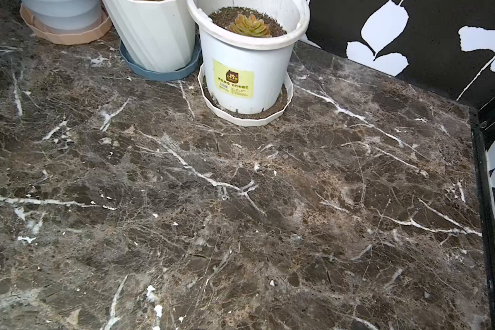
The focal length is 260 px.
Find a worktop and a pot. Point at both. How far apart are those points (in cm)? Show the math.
Worktop: at (269, 212), depth ≈ 38.5 cm
Pot: at (269, 72), depth ≈ 38.2 cm
Offset across the image ≈ 19.2 cm
Depth offset = 38.5 - 38.2 = 0.3 cm
Straight-line distance = √(offset across the image² + depth offset²) = √(19.2² + 0.3²) = 19.2 cm
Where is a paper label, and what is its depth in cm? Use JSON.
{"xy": [233, 77], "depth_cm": 38.2}
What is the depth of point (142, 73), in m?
0.442
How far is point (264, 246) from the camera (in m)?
0.361
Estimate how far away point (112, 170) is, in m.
0.367
